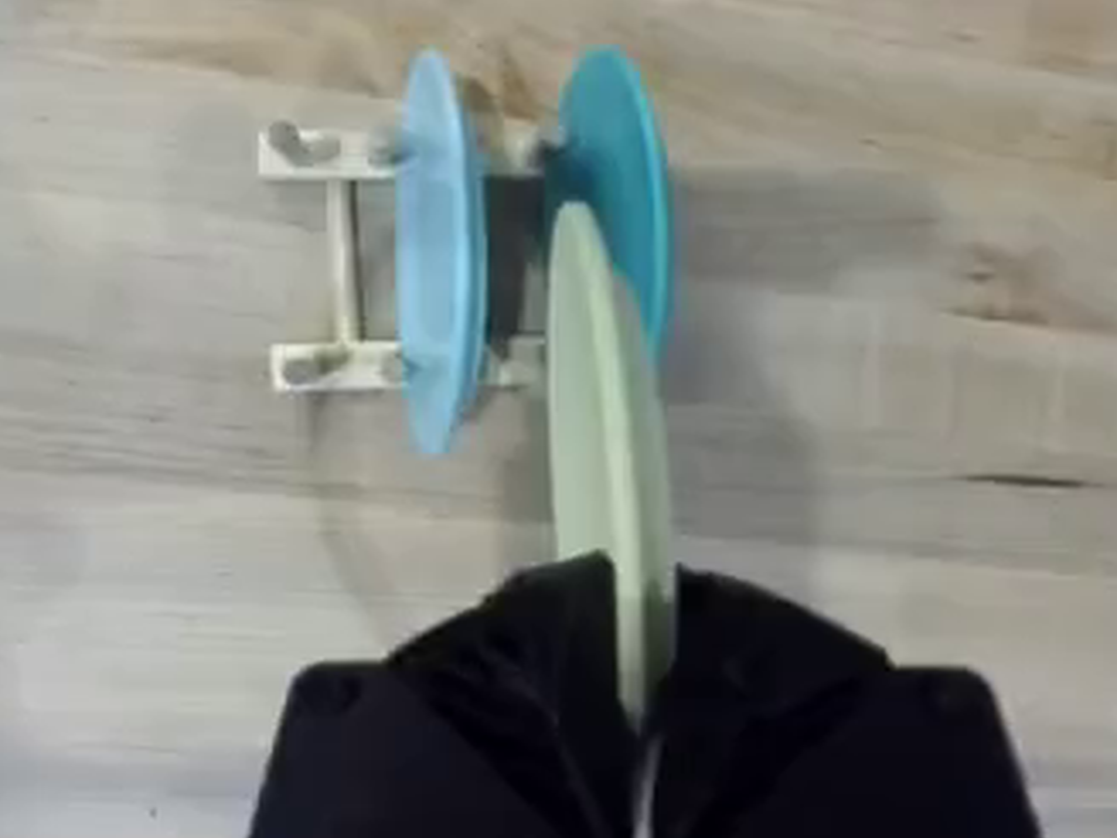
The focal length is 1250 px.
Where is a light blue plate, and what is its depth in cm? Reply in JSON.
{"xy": [444, 165], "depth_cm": 33.2}
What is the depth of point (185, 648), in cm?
43.0
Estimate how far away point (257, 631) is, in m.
0.43
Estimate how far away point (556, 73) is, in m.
0.42
